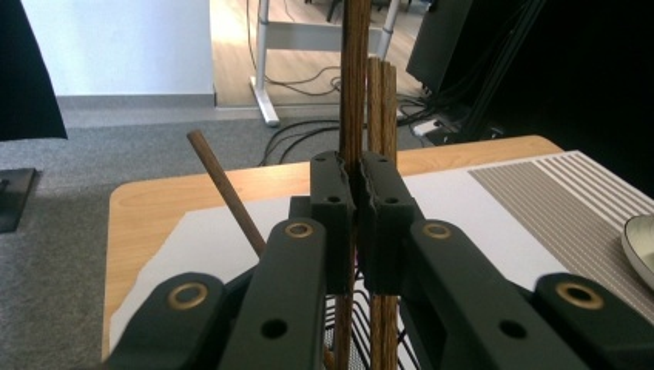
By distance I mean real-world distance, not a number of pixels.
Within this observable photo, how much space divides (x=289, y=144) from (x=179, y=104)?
58.0 centimetres

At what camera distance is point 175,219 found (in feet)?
1.22

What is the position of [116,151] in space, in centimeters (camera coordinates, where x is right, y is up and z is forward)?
(-86.0, 13.2, 136.7)

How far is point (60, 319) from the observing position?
2.824 ft

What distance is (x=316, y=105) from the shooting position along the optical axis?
76.88 inches

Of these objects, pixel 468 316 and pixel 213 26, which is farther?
pixel 213 26

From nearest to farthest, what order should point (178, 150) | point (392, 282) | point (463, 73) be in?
point (392, 282) → point (178, 150) → point (463, 73)

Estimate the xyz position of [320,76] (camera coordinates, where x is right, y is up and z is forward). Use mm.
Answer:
(-34, 731, 2265)

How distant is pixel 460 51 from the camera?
68.15 inches

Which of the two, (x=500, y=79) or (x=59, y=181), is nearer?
(x=59, y=181)

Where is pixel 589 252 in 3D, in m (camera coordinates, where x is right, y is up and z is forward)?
(0.341, -0.088, 0.426)

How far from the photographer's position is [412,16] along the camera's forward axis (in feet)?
12.17

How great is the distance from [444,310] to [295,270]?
2.8cm

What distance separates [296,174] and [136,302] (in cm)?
25.0

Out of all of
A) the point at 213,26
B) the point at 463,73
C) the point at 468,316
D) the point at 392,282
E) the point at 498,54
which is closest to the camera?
the point at 468,316

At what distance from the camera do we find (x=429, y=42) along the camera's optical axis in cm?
198.8

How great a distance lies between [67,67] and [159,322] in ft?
5.82

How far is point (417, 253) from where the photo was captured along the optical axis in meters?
0.07

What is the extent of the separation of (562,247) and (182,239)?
456 mm

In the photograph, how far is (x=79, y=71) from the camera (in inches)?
55.62

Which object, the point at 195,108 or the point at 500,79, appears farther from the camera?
the point at 195,108

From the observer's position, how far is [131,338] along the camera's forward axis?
4.9 centimetres

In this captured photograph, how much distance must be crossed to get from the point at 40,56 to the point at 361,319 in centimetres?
114.0
